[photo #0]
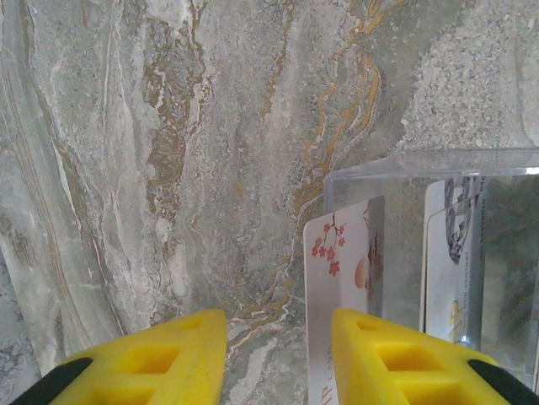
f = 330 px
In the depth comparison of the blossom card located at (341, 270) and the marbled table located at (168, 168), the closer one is the blossom card.
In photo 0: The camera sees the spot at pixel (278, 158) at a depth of 18 cm.
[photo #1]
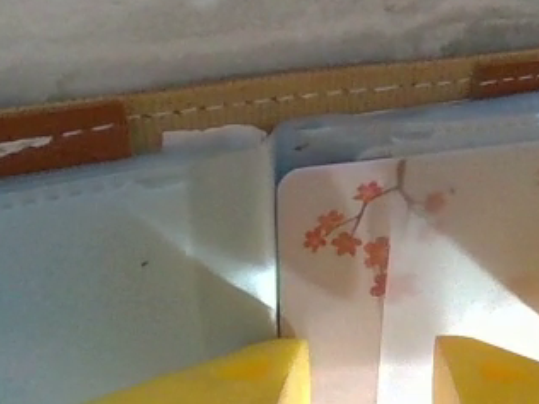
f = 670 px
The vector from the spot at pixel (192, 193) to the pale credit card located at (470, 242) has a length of 4 cm.
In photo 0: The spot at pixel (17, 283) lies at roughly 30 cm from the camera.
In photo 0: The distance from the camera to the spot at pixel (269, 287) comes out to 20 cm.
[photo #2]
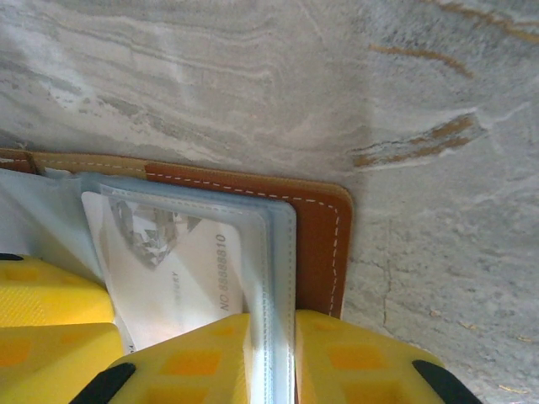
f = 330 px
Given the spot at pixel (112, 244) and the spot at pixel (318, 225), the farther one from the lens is the spot at pixel (112, 244).
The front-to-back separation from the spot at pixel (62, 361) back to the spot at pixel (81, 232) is 3 cm.
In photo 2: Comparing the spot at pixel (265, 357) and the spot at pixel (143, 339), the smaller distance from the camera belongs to the spot at pixel (265, 357).
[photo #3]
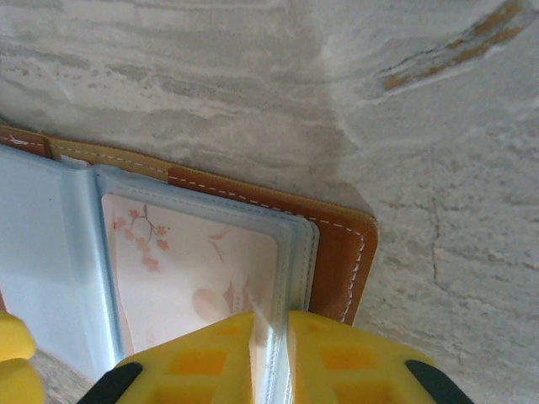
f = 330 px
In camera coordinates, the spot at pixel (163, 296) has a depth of 10 cm.
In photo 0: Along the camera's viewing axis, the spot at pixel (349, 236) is 12 cm out.
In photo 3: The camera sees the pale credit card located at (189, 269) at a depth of 9 cm.
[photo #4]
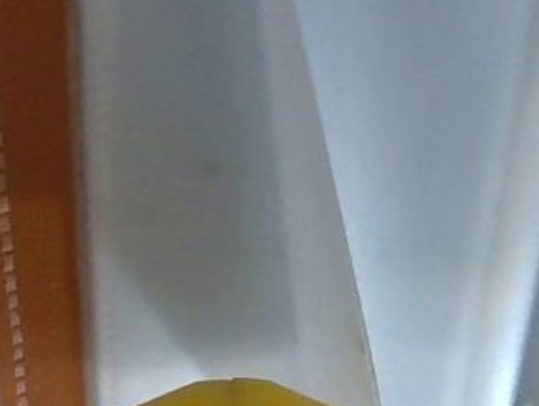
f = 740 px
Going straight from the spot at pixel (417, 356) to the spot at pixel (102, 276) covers 5 cm.
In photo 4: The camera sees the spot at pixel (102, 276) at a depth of 11 cm.
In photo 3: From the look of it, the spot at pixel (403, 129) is 7 cm from the camera.
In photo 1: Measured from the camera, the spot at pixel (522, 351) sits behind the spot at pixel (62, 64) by 3 cm.
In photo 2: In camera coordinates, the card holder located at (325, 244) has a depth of 8 cm.
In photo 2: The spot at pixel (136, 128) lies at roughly 9 cm from the camera.
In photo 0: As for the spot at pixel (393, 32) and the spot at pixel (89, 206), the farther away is the spot at pixel (89, 206).
